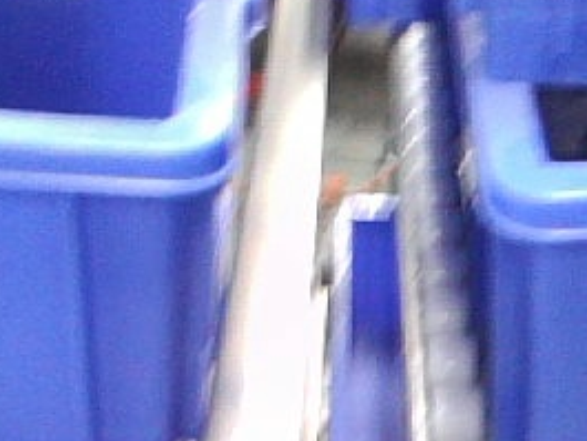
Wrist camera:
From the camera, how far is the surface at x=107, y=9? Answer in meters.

The depth is 0.623 m.

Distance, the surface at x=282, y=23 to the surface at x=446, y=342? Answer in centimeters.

My estimate is 28.4 cm.

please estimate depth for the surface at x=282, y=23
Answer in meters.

Close to 0.712 m.

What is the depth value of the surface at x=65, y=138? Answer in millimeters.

It's roughly 310 mm from the lens.

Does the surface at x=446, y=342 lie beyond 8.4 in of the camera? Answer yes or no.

Yes

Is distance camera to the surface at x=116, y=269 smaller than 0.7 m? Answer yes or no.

Yes

